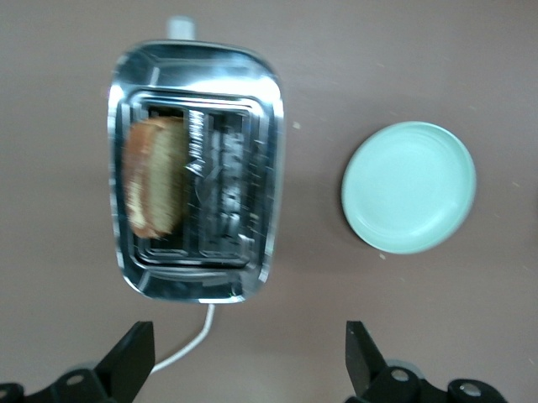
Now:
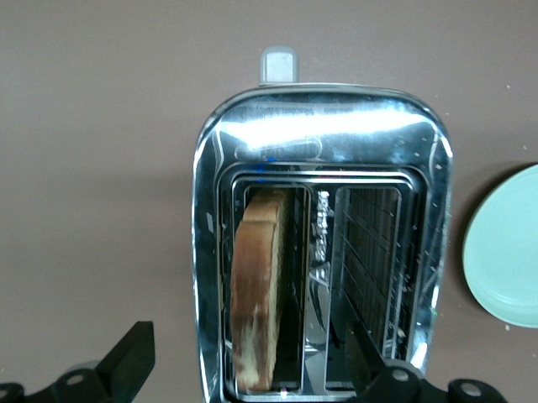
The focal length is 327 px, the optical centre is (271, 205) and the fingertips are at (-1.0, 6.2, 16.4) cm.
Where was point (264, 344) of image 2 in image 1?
[145, 195]
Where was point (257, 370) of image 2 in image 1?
[142, 214]
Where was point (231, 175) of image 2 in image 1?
[137, 97]
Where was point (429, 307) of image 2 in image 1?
[272, 197]
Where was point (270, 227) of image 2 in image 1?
[154, 127]
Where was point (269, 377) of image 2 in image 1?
[153, 224]
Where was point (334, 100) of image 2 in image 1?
[200, 51]
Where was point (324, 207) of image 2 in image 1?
[195, 121]
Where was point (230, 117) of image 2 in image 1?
[135, 57]
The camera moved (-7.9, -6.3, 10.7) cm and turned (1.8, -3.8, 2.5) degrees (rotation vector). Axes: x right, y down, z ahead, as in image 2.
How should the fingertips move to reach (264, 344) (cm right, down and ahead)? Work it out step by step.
Match in image 1: (145, 195)
Lens distortion: small
Corrected for the turn = (145, 195) rotated by (-1.8, 3.8, -2.5) degrees = (169, 210)
Disparity in y = 210 - 344 = -134 px
Pixels from centre = 210 - 205 = 5 px
Depth = (focal length · move down - pixels from centre · move ahead) / disparity = (327 · (-6.3) - 5 · 10.7) / (-134) = (-2060.1 - 53.5) / (-134) = -2113.6 / (-134) = 15.8 cm
Right of the camera = (x - centre x) · depth / focal length = (264 - 271) · 15.8 / 327 = -0.3 cm
Down from the camera = (y - centre y) · depth / focal length = (344 - 205) · 15.8 / 327 = 6.7 cm
Offset = (right, down, depth) - fingertips = (-0.3, 6.7, 15.8) - (-1.0, 6.2, 16.4) = (0.7, 0.5, -0.6) cm
Is that point where the fingertips would close? yes
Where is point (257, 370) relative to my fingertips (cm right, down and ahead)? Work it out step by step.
Match in image 1: (142, 214)
Lens distortion: small
Corrected for the turn = (142, 214) rotated by (-1.8, 3.8, -2.5) degrees = (167, 229)
Disparity in y = 229 - 370 = -141 px
Pixels from centre = 229 - 205 = 24 px
Depth = (focal length · move down - pixels from centre · move ahead) / disparity = (327 · (-6.3) - 24 · 10.7) / (-141) = (-2060.1 - 256.8) / (-141) = -2316.9 / (-141) = 16.4 cm
Right of the camera = (x - centre x) · depth / focal length = (257 - 271) · 16.4 / 327 = -0.7 cm
Down from the camera = (y - centre y) · depth / focal length = (370 - 205) · 16.4 / 327 = 8.3 cm
Offset = (right, down, depth) - fingertips = (-0.7, 8.3, 16.4) - (-1.0, 6.2, 16.4) = (0.3, 2.1, 0.0) cm
Is that point where the fingertips would close? no
